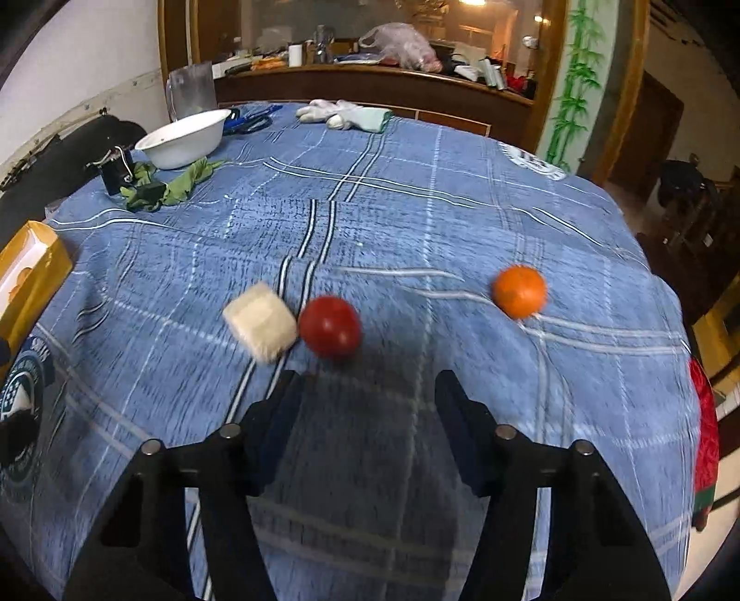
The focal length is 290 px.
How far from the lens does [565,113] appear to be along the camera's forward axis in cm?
57.1

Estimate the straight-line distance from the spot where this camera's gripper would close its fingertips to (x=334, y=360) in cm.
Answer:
2.4

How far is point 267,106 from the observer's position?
0.47 m

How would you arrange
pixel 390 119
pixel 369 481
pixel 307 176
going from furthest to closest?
pixel 390 119
pixel 307 176
pixel 369 481

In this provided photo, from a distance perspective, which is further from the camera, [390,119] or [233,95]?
[233,95]

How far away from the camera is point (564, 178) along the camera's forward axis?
0.33 m

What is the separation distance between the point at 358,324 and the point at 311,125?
39.4cm

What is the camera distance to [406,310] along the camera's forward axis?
0.16 metres

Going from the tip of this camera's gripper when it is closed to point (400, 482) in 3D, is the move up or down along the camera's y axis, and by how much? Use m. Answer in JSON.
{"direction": "down", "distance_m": 0.040}

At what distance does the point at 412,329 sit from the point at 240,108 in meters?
0.61

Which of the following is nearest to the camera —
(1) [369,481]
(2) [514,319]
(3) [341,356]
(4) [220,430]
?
(4) [220,430]

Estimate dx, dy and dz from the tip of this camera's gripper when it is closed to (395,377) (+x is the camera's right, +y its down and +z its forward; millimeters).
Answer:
(13, 0, 9)

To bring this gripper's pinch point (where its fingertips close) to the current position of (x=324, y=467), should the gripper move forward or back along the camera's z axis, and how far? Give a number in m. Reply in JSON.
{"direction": "back", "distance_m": 0.020}

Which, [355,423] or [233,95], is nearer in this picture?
[355,423]

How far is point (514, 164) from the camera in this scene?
0.33m

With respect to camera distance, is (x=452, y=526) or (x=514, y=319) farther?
(x=514, y=319)

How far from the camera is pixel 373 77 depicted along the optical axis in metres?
0.58

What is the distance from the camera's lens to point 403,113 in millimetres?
645

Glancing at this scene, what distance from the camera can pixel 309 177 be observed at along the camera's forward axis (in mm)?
263

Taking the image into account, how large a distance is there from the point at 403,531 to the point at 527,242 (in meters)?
0.20

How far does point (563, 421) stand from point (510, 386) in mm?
37

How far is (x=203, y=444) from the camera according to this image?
0.07 m

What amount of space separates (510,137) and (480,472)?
0.83 metres

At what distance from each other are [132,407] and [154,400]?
0.02m

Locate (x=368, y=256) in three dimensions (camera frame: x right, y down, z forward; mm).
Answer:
(1, -33, 190)

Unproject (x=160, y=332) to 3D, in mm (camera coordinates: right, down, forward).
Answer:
(-129, 17, 143)

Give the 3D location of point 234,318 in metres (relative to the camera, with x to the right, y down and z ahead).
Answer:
(-0.061, 0.006, 0.121)
